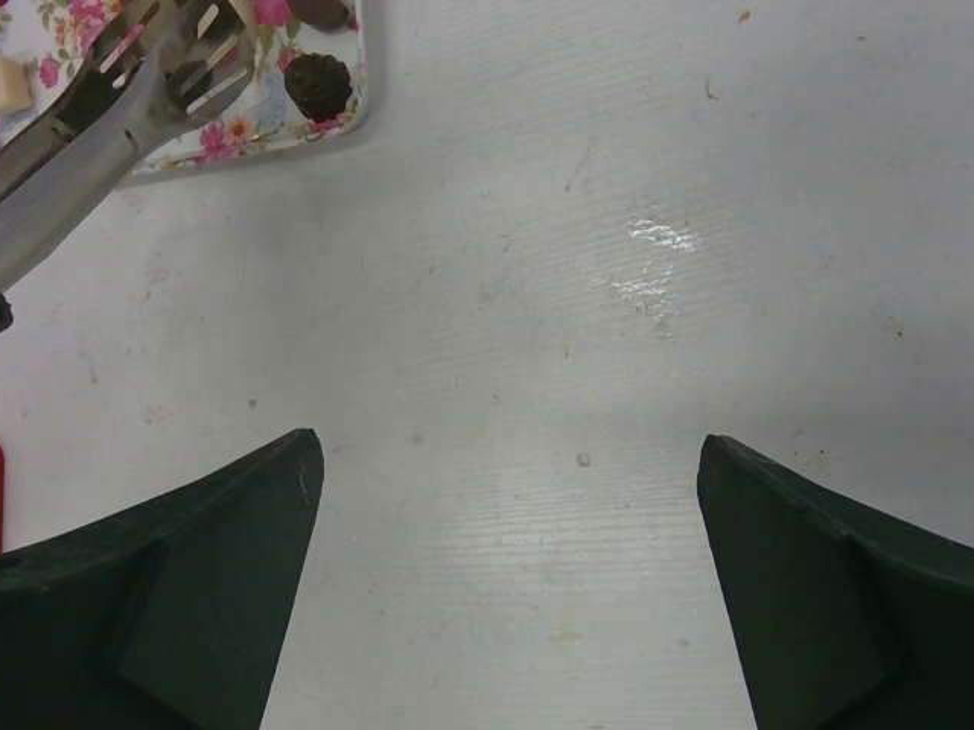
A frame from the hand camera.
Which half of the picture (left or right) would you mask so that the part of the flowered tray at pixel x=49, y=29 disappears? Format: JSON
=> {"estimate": "left"}
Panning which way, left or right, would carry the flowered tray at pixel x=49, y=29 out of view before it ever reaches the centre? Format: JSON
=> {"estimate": "right"}
